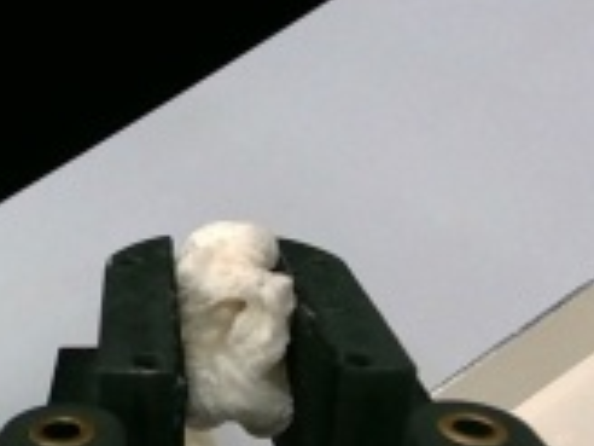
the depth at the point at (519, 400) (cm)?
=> 24.0 cm.
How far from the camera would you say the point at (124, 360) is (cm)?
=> 7.6 cm.
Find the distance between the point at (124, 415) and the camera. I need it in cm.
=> 7.4 cm.
